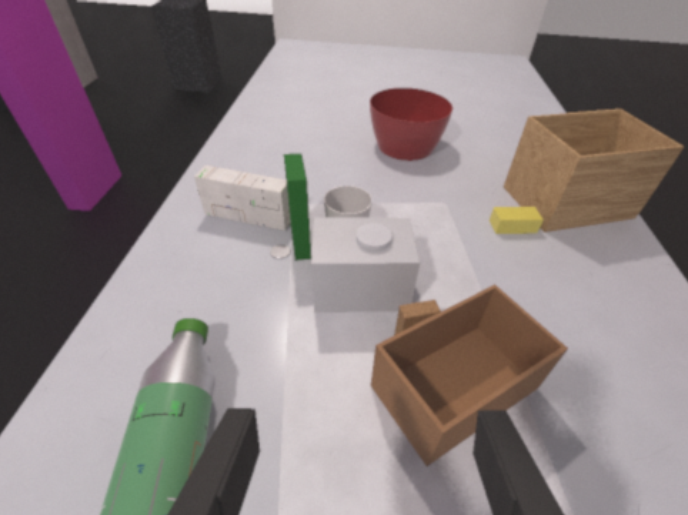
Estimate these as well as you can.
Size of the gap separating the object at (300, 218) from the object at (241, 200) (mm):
8
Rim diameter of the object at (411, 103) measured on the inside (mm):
134
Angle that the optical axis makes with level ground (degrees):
43
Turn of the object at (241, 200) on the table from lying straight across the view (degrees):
16
